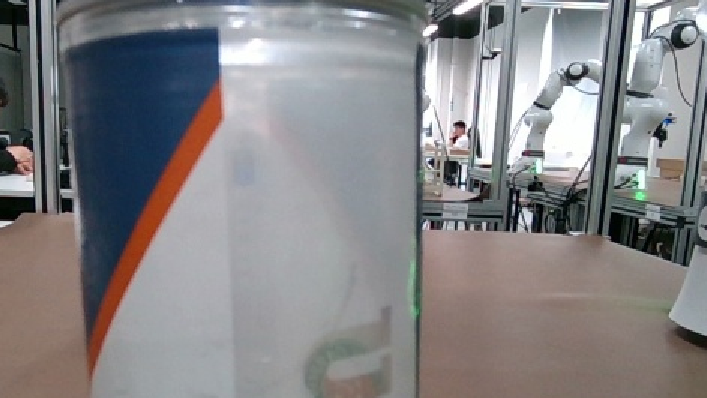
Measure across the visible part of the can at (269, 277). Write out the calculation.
True span ≈ 6.0 cm
Edge pixels: (83, 277), (416, 277)
Span in the image = 416 − 83 = 333 px
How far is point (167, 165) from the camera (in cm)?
9.0
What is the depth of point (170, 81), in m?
0.09
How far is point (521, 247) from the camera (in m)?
1.08
